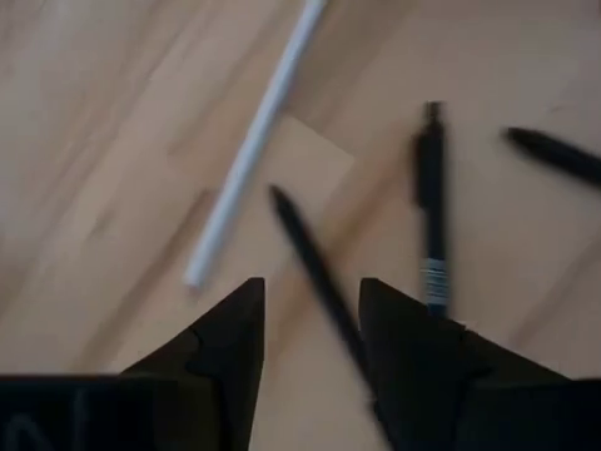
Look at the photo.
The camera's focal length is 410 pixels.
how far away is the black pen located at 309,262 from the camera in this shot
A: 17.8 centimeters B: 9.1 centimeters
Answer: A
Which way must you shift to be aligned with the white pen located at 253,143: left or right?
A: right B: left
Answer: B
Need depth of the white pen located at 253,143 from the camera.
A: 18.6 centimeters B: 12.9 centimeters
Answer: A
